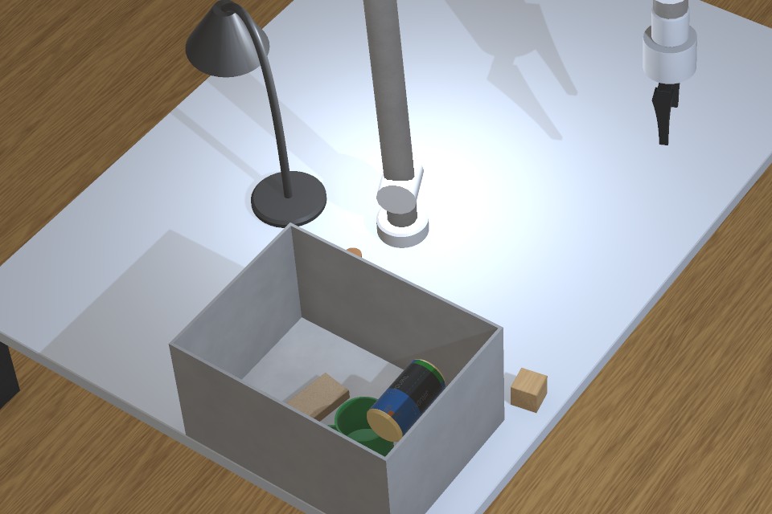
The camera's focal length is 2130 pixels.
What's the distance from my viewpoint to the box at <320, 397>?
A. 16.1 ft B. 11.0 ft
B.
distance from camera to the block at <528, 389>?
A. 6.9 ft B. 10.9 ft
B.
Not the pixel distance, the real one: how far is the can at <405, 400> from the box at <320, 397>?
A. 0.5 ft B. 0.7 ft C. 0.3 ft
B.
